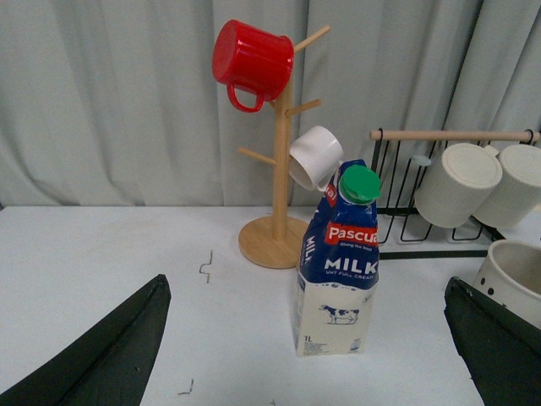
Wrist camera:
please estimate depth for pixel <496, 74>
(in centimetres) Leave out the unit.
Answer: 48.8
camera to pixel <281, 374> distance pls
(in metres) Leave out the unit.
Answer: 0.349
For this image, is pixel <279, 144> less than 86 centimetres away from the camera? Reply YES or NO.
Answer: YES.
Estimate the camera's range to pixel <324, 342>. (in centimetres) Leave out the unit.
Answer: 35.2
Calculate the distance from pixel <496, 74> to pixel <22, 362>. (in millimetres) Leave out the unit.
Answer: 708
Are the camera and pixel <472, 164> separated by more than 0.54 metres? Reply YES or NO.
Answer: NO.
